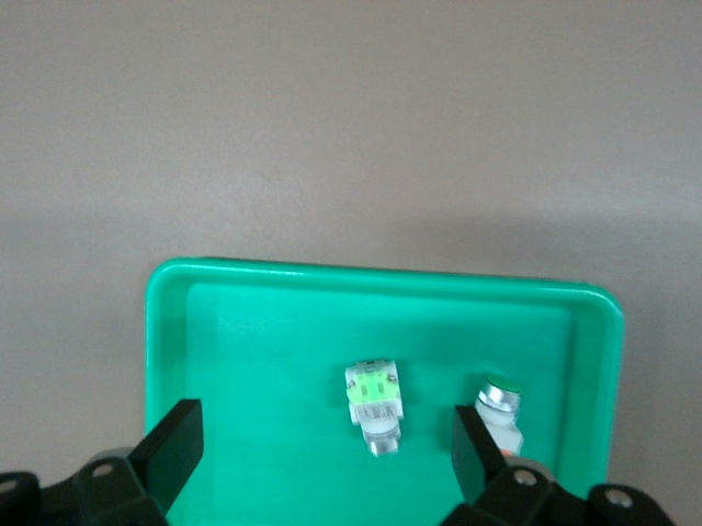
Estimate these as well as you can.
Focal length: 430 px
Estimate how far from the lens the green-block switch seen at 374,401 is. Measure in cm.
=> Approximately 29.6 cm.
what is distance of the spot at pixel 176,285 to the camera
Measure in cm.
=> Maybe 31.4 cm.
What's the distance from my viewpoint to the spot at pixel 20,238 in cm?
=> 33.1 cm or so.
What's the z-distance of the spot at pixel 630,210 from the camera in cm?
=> It's about 30.4 cm away.
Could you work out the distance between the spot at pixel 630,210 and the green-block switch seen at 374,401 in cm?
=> roughly 22.9 cm
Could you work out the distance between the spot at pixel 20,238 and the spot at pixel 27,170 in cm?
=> That's roughly 5.3 cm.
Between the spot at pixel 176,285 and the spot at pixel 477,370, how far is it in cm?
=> About 23.5 cm apart.
